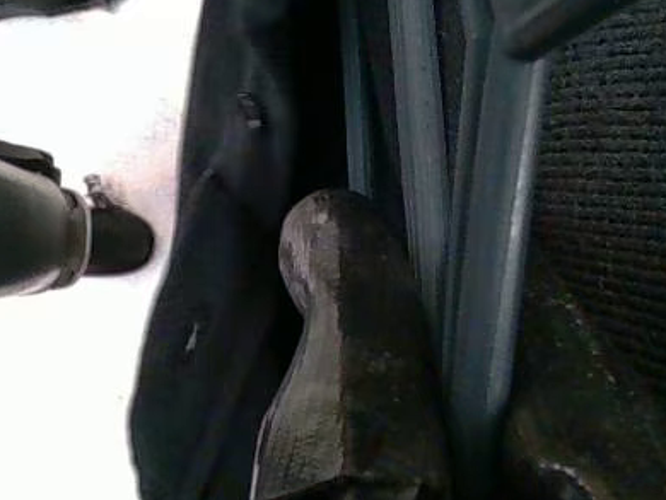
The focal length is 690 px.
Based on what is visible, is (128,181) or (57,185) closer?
(57,185)

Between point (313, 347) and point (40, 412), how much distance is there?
25.86 inches

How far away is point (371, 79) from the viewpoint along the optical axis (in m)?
0.108

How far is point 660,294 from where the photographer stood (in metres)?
0.076

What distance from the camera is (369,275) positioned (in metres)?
0.073

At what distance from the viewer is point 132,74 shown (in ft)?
2.145

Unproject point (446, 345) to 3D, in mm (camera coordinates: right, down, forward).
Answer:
(10, 9, 63)

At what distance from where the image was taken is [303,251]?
8.2cm

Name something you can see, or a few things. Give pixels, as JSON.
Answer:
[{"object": "hanger", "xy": [468, 169]}]

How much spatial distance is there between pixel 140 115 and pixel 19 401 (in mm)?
297

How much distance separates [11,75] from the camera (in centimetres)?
63.4

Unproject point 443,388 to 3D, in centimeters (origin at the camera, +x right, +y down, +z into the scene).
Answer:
(1.0, 1.2, 6.2)

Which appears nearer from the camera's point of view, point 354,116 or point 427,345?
point 427,345

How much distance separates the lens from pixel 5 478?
643 mm

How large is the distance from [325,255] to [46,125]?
0.633 metres

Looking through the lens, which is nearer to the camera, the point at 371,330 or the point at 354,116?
the point at 371,330

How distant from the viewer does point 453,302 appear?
61 millimetres

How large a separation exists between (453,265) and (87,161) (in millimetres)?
636
